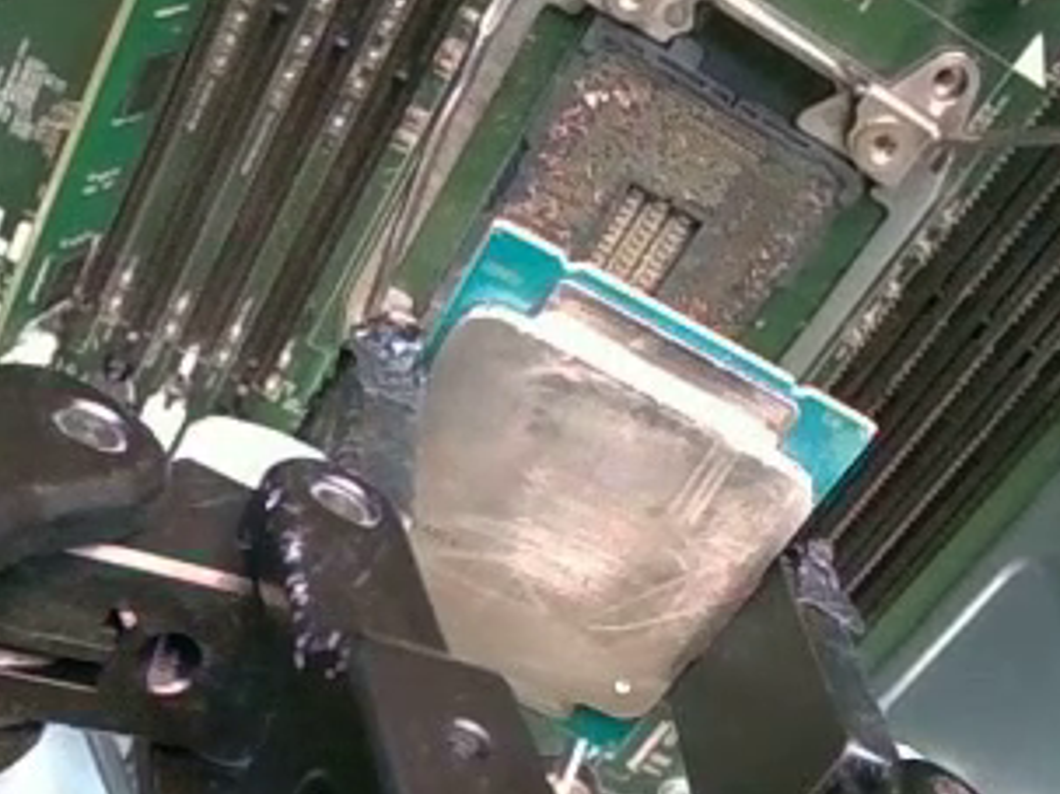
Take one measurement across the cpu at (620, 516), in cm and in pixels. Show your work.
Physical size: about 4.1 cm
Endpoints: (421, 407), (752, 589)
Size in the image = sqrt((752 - 421)^2 + (589 - 407)^2) = 378 px
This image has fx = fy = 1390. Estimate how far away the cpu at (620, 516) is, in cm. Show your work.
Depth = focal length * physical size / size in the image = 1390 * 4.1 / 378 = 15.1 cm
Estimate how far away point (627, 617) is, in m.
0.15
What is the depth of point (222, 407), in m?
0.24
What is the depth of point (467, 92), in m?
0.22
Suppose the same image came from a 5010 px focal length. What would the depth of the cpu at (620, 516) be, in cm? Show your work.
Depth = focal length * physical size / size in the image = 5010 * 4.1 / 378 = 54.3 cm
